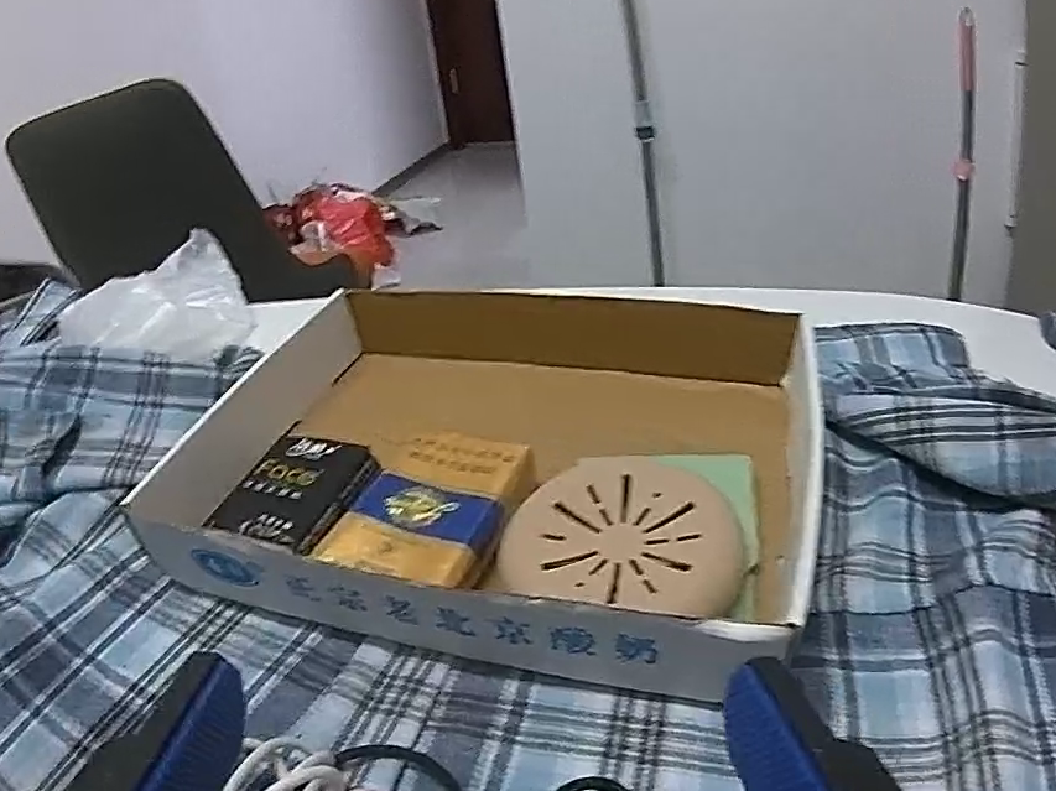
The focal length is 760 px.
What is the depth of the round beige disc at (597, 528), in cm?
25.7
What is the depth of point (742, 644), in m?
0.191
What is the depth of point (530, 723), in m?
0.221
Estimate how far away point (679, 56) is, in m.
1.164
